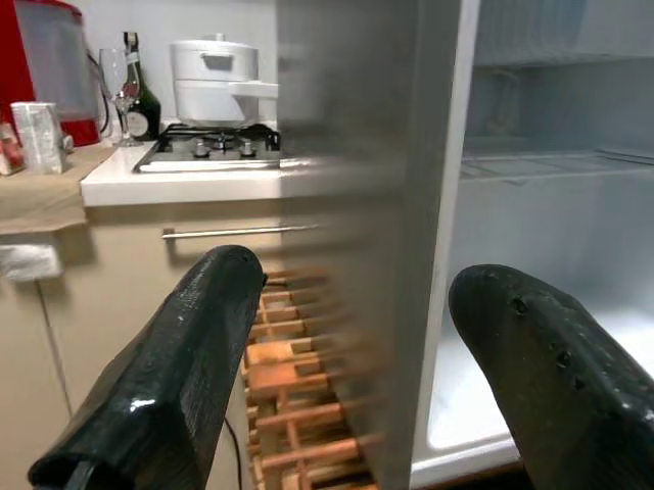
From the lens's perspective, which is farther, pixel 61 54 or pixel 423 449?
pixel 61 54

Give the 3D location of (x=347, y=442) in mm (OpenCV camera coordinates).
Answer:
(22, 183, 364)

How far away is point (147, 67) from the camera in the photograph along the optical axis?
1137 mm

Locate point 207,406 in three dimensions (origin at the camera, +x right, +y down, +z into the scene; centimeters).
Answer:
(-1.9, 2.7, 6.6)

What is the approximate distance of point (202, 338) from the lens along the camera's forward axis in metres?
0.065

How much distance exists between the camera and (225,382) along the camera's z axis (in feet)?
0.246

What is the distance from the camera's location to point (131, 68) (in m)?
0.919

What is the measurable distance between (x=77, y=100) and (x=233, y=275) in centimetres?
98.7

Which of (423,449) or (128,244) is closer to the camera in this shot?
(423,449)

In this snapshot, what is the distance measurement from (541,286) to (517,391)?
20 millimetres

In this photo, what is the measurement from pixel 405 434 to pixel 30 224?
0.577 metres

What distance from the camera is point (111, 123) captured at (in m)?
1.019

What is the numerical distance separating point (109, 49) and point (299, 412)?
1.030 metres

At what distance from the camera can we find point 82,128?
89.1 cm

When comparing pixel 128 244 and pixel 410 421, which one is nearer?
pixel 410 421

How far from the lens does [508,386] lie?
3.11 inches

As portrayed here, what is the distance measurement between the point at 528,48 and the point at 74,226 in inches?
24.79

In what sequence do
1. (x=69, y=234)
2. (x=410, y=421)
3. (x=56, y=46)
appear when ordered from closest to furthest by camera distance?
(x=410, y=421)
(x=69, y=234)
(x=56, y=46)

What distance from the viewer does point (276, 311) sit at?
576 millimetres

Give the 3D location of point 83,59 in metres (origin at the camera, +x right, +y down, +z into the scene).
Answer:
(-0.522, -0.390, 0.890)

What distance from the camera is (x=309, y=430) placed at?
15.35 inches

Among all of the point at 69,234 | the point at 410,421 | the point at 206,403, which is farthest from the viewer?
the point at 69,234

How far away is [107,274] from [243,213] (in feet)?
0.768
